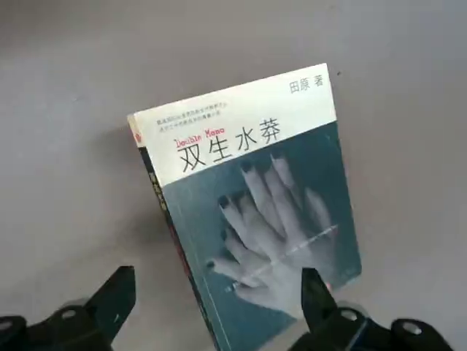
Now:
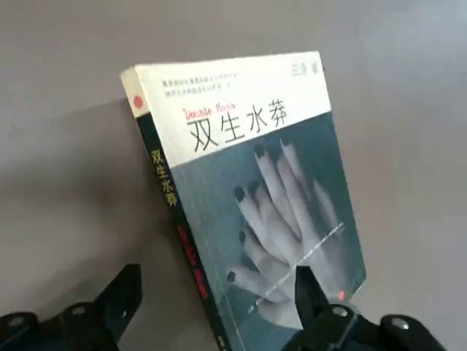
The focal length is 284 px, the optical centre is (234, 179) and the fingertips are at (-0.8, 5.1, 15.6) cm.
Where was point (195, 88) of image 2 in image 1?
[187, 120]
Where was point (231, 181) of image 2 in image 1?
[216, 192]
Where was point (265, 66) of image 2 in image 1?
[259, 89]
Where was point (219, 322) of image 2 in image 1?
[198, 295]
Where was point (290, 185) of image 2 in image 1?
[277, 192]
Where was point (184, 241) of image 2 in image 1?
[174, 239]
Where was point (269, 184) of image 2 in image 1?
[254, 193]
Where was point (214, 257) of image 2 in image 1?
[196, 250]
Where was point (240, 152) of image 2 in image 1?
[226, 168]
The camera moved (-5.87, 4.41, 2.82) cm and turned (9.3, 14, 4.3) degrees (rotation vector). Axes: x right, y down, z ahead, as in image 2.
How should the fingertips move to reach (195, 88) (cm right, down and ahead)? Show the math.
Same point in image 1: (187, 120)
Lens distortion: small
Without the rotation = (187, 120) rotated by (-9.3, -14, -4.3) degrees = (110, 171)
Shift in x = 110 − 195 = -85 px
Pixels from centre = 110 − 234 = -124 px
Depth = (focal length × move right − pixels from centre × move ahead) / shift = (284 × (-5.87) − (-124) × 2.82) / (-85) = (-1667.08 − (-349.68)) / (-85) = -1317.4 / (-85) = 15.5 cm
Right of the camera = (x − centre x) × depth / focal length = (195 − 234) × 15.5 / 284 = -2.1 cm
Down from the camera = (y − centre y) × depth / focal length = (88 − 179) × 15.5 / 284 = -5.0 cm
Offset = (right, down, depth) − fingertips = (-2.1, -5.0, 15.5) − (-0.8, 5.1, 15.6) = (-1.3, -10.1, -0.1) cm
Between the fingers? no
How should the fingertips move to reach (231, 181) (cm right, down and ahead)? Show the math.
Same point in image 1: (216, 192)
Lens distortion: small
Without the rotation = (216, 192) rotated by (-9.3, -14, -4.3) degrees = (145, 245)
Shift in x = 145 − 231 = -86 px
Pixels from centre = 145 − 234 = -89 px
Depth = (focal length × move right − pixels from centre × move ahead) / shift = (284 × (-5.87) − (-89) × 2.82) / (-86) = (-1667.08 − (-250.98)) / (-86) = -1416.1 / (-86) = 16.5 cm
Right of the camera = (x − centre x) × depth / focal length = (231 − 234) × 16.5 / 284 = -0.2 cm
Down from the camera = (y − centre y) × depth / focal length = (181 − 179) × 16.5 / 284 = 0.1 cm
Offset = (right, down, depth) − fingertips = (-0.2, 0.1, 16.5) − (-0.8, 5.1, 15.6) = (0.6, -5.0, 0.9) cm
Between the fingers? no
